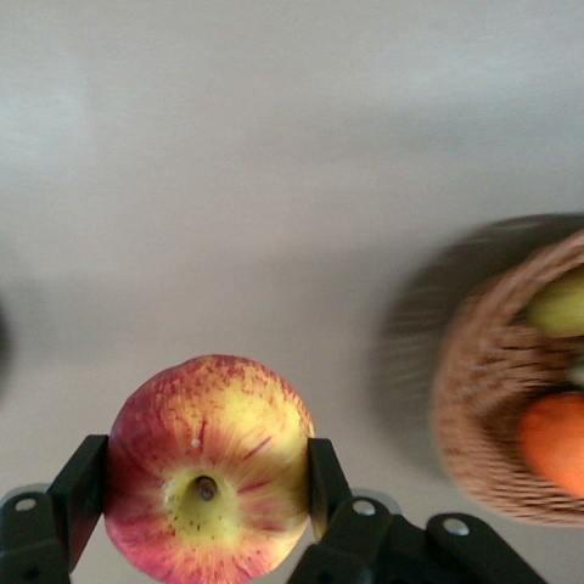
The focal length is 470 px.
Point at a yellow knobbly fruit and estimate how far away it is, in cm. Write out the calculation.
Pixel: (580, 303)
Edges: (570, 270), (581, 335)
Apparent size = sqrt((581 - 570)**2 + (335 - 270)**2) = 66 px
Real size ~ 4.3 cm
Distance = focal length * real size / apparent size = 470 * 4.3 / 66 = 30.6 cm
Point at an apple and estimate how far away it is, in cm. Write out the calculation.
Pixel: (207, 493)
Edges: (106, 465), (306, 474)
Apparent size = sqrt((306 - 106)**2 + (474 - 465)**2) = 200 px
Real size ~ 6.1 cm
Distance = focal length * real size / apparent size = 470 * 6.1 / 200 = 14.3 cm
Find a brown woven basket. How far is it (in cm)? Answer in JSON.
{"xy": [497, 361], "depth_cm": 37.0}
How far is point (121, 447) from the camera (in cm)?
14.0
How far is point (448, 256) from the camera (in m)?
0.356
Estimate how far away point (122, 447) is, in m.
0.139
